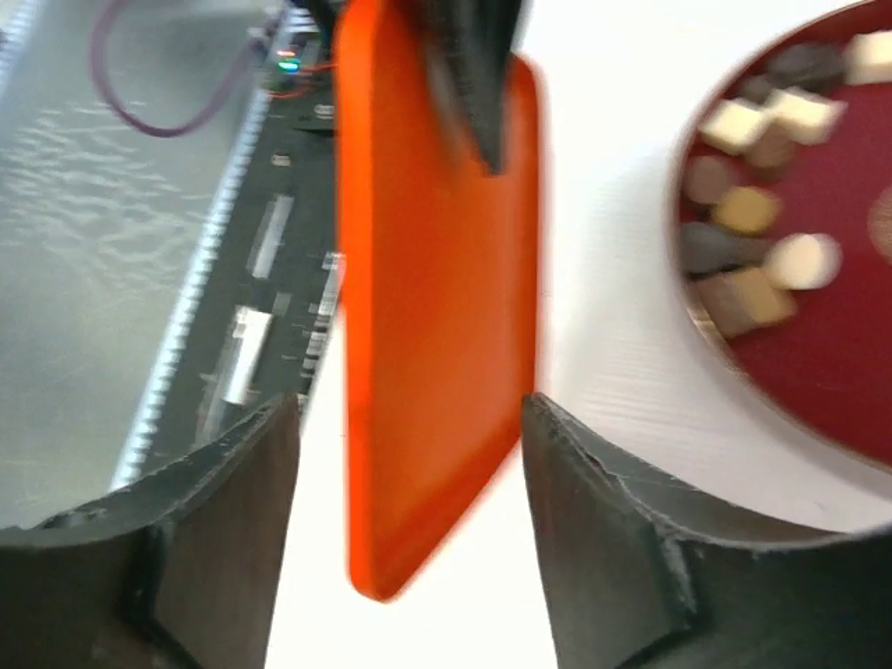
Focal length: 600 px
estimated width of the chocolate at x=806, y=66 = 0.030 meters
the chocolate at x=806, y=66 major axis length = 0.046 meters
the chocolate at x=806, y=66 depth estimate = 0.366 meters
